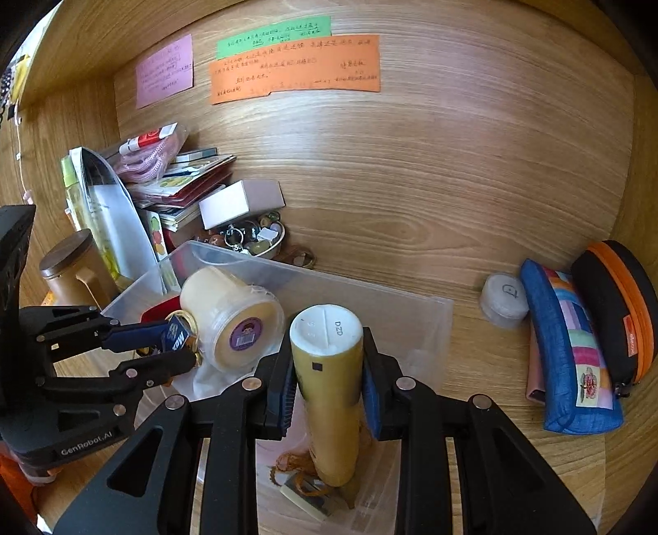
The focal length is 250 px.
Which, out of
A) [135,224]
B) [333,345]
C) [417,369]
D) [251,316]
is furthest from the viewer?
[135,224]

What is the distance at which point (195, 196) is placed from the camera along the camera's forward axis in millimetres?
250

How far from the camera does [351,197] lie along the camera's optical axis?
0.908ft

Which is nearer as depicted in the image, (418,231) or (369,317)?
(369,317)

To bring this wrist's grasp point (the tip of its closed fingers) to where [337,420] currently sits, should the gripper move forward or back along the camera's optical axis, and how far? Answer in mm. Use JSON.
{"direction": "back", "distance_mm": 33}

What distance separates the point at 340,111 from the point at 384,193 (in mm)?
100

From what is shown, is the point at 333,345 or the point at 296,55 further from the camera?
the point at 296,55

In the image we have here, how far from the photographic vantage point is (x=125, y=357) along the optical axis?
169mm

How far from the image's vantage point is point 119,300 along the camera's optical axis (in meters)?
0.173

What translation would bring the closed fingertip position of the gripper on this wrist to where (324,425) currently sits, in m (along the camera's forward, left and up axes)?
(-0.031, 0.001, -0.030)

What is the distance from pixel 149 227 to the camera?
0.247 m

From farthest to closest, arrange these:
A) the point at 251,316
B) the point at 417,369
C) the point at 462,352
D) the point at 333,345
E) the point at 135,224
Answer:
1. the point at 135,224
2. the point at 462,352
3. the point at 417,369
4. the point at 251,316
5. the point at 333,345

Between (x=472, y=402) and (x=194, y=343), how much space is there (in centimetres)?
16.1

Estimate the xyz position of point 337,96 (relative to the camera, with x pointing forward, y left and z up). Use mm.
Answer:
(214, -12, 181)

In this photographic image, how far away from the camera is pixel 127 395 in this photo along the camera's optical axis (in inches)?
3.57

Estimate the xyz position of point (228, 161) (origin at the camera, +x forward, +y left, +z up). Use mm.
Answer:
(280, 121, 139)

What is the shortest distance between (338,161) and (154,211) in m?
0.218

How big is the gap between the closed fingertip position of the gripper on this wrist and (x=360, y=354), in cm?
4.2

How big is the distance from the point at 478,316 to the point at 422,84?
25.1 cm

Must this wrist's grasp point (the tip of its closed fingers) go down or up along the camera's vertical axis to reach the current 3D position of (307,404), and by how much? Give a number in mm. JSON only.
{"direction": "down", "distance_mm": 18}

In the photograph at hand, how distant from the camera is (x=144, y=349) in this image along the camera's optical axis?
15.1 centimetres

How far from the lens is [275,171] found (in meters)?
0.288

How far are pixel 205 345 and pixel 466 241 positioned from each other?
0.901 feet

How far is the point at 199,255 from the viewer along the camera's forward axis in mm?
250

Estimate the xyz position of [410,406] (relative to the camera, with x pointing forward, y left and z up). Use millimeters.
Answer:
(68, -26, -41)

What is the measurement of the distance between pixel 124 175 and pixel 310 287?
0.914 feet

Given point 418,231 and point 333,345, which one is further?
point 418,231
